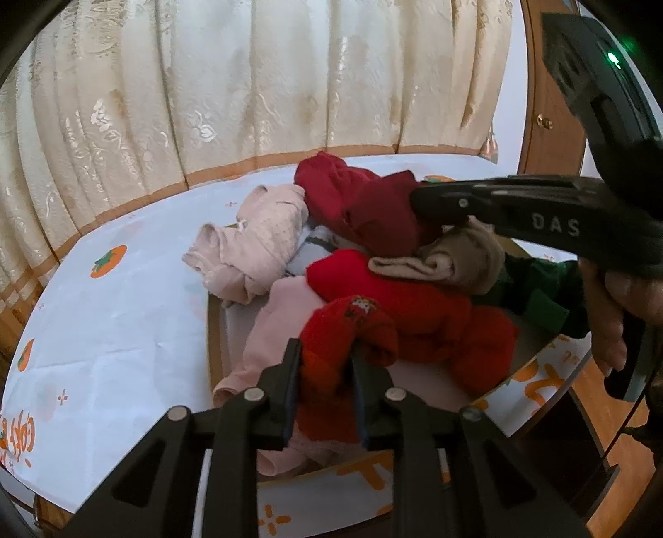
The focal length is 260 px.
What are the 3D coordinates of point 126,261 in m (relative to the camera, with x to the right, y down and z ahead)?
(-0.299, -0.033, 0.296)

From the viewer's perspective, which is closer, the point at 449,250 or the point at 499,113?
the point at 449,250

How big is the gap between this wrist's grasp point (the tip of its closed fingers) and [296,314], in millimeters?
35

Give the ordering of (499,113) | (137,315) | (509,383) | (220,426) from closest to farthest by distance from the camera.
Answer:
1. (220,426)
2. (509,383)
3. (137,315)
4. (499,113)

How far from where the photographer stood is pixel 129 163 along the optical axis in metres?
0.38

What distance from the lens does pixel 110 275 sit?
0.894 feet

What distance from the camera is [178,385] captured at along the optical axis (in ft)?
0.53

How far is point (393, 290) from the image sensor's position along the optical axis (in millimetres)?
149

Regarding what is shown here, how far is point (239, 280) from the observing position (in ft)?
0.61

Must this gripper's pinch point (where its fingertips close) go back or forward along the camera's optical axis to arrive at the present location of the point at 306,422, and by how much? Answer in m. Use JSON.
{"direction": "back", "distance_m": 0.024}

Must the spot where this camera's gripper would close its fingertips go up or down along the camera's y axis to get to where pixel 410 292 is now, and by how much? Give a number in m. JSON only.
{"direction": "up", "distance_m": 0.029}

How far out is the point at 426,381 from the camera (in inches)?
6.02

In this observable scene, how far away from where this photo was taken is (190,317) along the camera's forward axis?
21.3 cm

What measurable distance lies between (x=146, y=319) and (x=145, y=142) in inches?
15.75

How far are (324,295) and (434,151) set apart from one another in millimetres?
635

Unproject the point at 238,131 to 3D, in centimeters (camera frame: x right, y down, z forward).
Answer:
(-17.5, -31.1, 43.3)

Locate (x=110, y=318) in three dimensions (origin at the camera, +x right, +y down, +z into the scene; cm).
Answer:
(-24.7, 4.1, 21.2)

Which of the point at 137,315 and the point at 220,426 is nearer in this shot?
the point at 220,426

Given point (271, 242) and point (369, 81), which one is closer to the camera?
point (271, 242)

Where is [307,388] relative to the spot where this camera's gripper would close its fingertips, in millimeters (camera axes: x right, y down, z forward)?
(-7, 10, -31)

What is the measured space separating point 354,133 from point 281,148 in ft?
0.55

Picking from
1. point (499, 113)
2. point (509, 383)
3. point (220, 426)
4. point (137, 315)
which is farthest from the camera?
point (499, 113)

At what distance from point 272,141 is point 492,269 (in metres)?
0.49

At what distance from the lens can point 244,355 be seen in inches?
6.14

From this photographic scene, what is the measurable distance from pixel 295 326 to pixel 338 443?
2.85 inches

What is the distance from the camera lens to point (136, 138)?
345mm

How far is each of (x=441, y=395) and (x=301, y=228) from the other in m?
0.18
